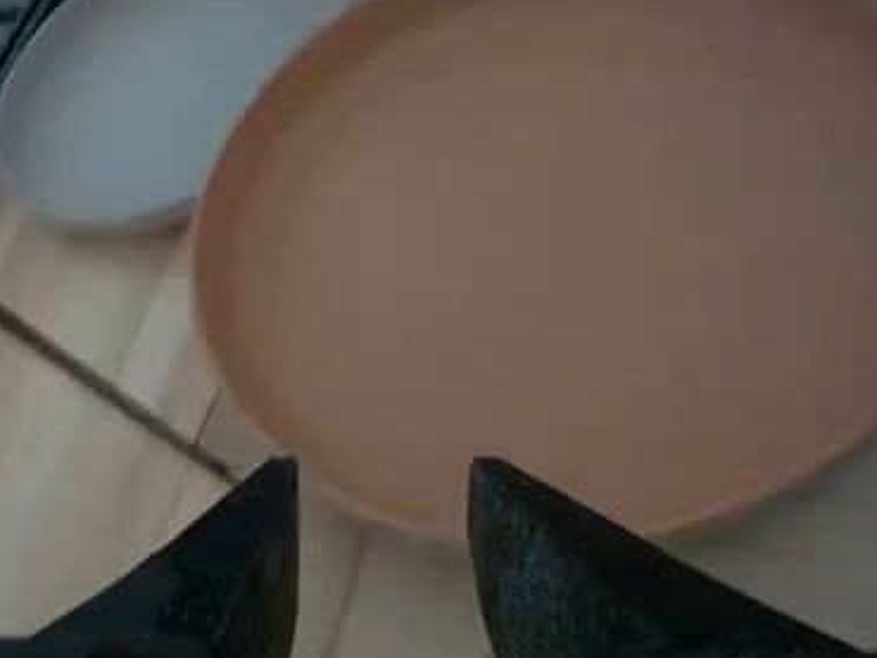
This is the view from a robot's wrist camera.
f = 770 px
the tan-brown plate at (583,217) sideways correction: 6.2 centimetres to the right
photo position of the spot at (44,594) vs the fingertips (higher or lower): lower
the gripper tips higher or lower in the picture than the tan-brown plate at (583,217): lower
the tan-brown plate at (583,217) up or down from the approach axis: up
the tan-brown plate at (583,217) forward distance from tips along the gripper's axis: 12.1 centimetres
